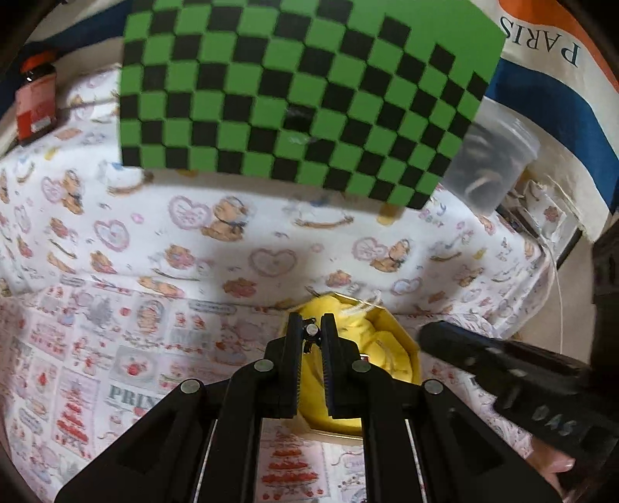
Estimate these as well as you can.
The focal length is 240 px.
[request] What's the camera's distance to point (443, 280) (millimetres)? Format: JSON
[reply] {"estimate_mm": 226}
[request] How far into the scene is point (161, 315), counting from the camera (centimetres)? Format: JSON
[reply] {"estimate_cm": 17.6}
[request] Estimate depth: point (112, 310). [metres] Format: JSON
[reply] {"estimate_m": 0.159}
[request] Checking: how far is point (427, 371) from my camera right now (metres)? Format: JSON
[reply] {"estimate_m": 0.207}
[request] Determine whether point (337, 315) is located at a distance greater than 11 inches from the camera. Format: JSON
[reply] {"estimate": false}
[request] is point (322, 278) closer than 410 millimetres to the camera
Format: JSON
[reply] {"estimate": true}
